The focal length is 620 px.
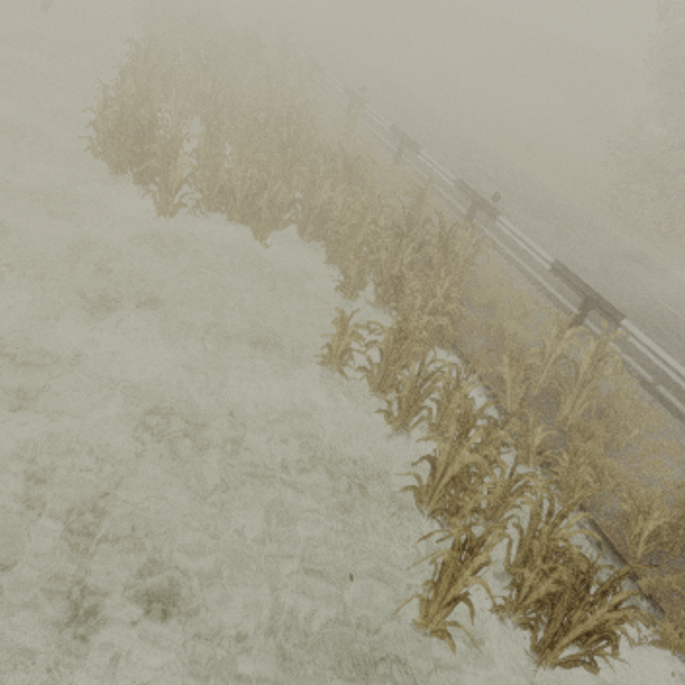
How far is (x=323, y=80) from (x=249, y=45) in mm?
7112

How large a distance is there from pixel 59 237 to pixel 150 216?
7.13 ft

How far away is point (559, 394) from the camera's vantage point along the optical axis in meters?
9.95

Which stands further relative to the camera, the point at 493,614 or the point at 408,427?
the point at 408,427

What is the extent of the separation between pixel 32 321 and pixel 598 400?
856 centimetres

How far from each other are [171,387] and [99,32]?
73.4ft

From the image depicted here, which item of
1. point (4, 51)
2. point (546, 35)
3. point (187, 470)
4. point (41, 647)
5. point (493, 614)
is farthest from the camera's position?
point (546, 35)

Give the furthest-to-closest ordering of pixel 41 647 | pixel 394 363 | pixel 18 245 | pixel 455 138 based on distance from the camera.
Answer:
pixel 455 138, pixel 18 245, pixel 394 363, pixel 41 647

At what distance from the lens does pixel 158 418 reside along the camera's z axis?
25.8 ft

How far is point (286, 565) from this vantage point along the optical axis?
646 cm

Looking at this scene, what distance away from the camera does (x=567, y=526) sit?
624 centimetres

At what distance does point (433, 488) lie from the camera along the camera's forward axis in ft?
23.7

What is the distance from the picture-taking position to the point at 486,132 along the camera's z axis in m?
32.2

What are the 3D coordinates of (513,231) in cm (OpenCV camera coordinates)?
(416, -263, 1500)

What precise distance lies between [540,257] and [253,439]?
29.3 ft

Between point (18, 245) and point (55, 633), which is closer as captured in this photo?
point (55, 633)

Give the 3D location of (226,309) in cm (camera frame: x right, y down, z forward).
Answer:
(-193, -52, 1058)

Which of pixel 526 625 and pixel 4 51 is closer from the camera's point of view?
pixel 526 625

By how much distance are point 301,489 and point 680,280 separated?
620 inches

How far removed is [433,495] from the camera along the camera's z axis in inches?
284

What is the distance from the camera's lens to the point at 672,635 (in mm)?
6147

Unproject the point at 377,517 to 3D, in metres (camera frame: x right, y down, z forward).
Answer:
(0.44, 2.15, 7.45)
